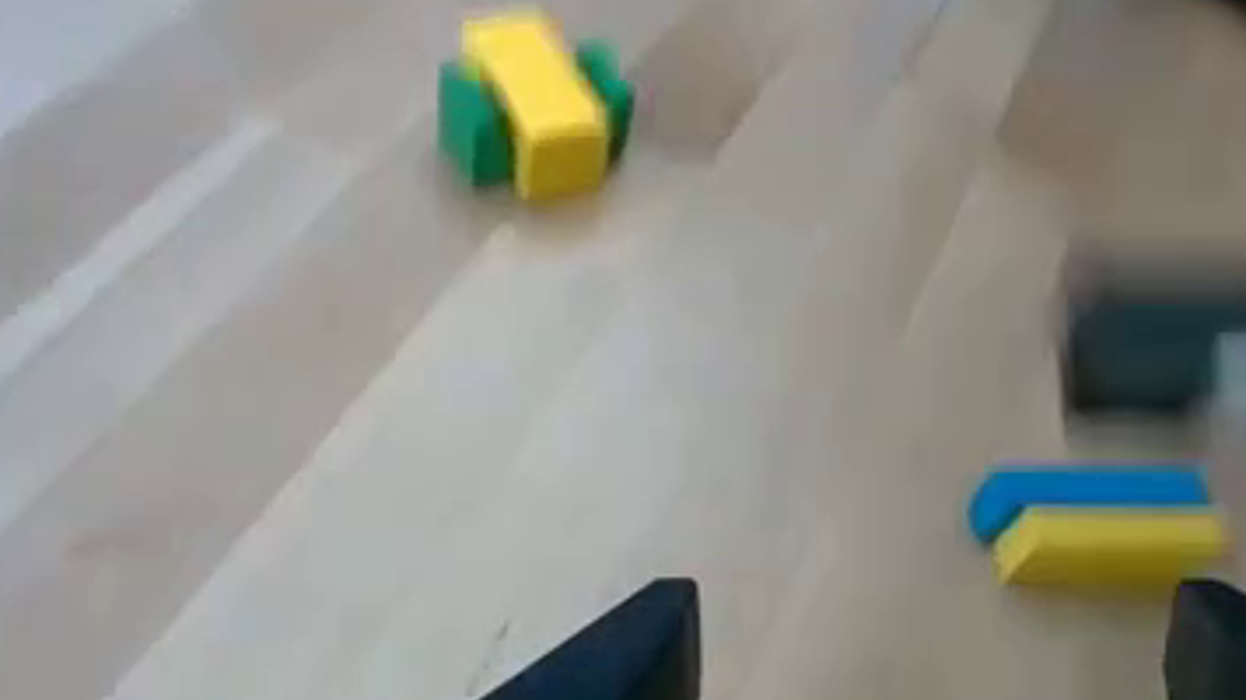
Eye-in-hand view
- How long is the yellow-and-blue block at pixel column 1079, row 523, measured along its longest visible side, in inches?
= 3.3
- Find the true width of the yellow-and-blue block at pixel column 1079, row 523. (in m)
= 0.039
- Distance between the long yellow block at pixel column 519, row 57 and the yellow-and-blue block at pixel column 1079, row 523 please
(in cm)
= 24.6
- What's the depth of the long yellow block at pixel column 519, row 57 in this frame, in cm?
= 39.1
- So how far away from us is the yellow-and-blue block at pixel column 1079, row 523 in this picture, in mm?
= 354
